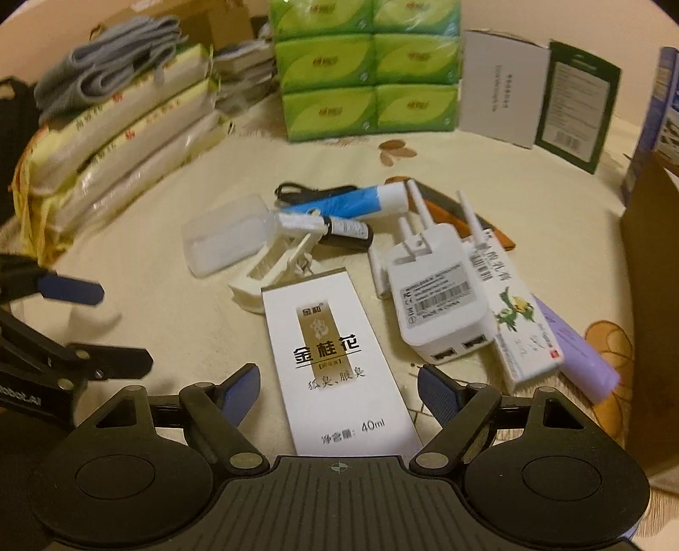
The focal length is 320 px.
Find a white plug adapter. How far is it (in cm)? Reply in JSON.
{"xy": [437, 296], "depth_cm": 18.5}
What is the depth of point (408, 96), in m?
0.392
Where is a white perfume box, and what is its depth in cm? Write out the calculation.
Location: (335, 360)
Edges: (282, 390), (386, 362)
Apparent span = sqrt((386 - 282)^2 + (390 - 362)^2) = 108 px
Actual span: about 5.6 cm
Depth = focal length * actual span / apparent span = 320 * 5.6 / 108 = 16.6 cm
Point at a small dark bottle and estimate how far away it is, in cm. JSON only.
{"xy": [348, 231], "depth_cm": 25.3}
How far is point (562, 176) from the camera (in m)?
0.362
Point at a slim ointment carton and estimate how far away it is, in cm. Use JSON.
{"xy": [514, 313], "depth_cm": 18.4}
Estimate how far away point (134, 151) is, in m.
0.349
